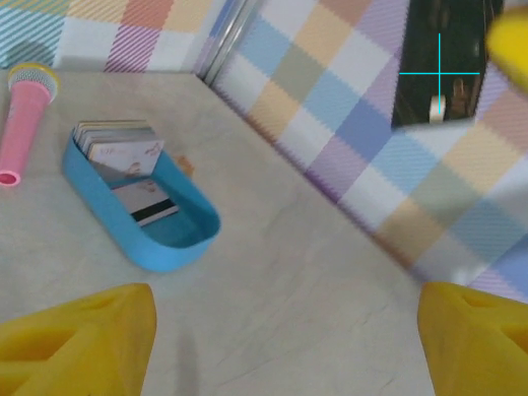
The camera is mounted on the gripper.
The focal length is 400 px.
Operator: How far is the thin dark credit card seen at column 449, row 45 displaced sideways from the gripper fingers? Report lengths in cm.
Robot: 8.5 centimeters right
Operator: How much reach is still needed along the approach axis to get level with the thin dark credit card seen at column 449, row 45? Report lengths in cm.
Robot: about 13.8 centimeters
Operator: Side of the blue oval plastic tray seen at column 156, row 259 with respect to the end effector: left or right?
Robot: left
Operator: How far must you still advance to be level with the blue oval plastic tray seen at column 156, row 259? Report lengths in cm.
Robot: about 22.3 centimeters
